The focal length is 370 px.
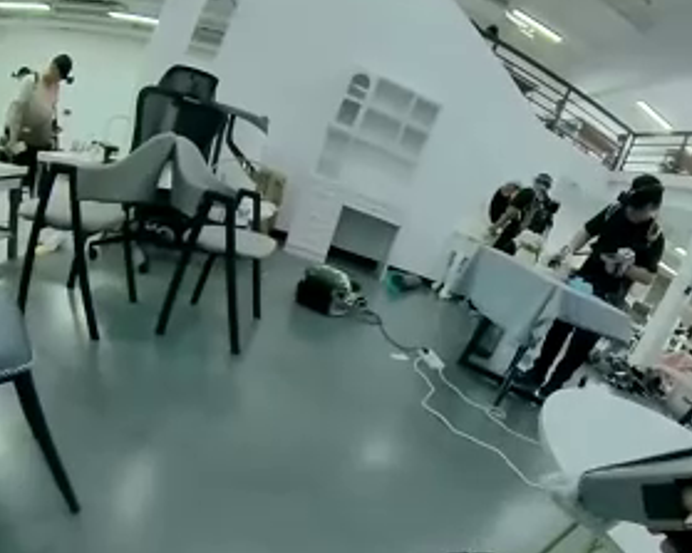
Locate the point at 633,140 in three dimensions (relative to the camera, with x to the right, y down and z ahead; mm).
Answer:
(4996, -2856, 5688)

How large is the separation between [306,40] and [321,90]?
544mm

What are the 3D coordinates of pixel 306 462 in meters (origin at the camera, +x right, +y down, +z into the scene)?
(-0.152, 0.585, 1.144)

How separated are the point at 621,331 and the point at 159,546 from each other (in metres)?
2.24

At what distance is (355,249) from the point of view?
4496 mm

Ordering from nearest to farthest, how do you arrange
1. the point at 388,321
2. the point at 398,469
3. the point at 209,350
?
the point at 398,469, the point at 209,350, the point at 388,321

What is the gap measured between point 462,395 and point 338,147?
3.06m

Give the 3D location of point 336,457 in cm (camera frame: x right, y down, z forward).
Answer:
(-5.7, 60.1, 119.8)

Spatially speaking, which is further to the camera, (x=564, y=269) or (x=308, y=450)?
(x=564, y=269)

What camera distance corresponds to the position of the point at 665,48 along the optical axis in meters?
5.15

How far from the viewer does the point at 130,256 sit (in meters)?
1.89

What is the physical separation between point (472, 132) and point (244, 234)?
10.700 ft

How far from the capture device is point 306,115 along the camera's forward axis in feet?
13.23

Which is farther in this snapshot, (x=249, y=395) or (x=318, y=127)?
(x=318, y=127)

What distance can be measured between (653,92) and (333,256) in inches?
312.30

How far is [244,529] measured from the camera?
2.779 ft

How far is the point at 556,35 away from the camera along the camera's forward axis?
7.24 m

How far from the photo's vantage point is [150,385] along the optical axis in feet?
4.37

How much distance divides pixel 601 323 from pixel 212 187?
6.551ft

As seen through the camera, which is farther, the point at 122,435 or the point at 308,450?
the point at 308,450

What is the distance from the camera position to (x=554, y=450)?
11.15 inches

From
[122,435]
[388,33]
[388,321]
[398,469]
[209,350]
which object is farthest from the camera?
[388,33]

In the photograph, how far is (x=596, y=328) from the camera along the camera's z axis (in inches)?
65.13
